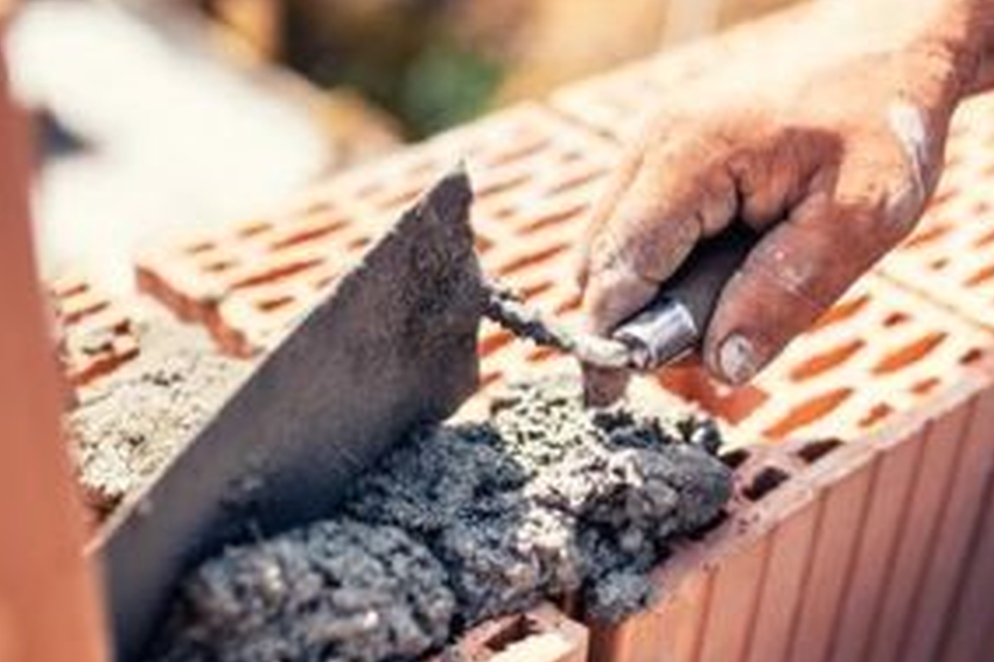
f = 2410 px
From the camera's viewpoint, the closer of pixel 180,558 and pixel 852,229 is pixel 180,558.
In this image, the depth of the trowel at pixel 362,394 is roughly 854 millimetres.
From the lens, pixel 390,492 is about 867 millimetres away.
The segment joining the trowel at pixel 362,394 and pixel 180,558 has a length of 99 millimetres.
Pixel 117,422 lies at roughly 898 millimetres from the camera.
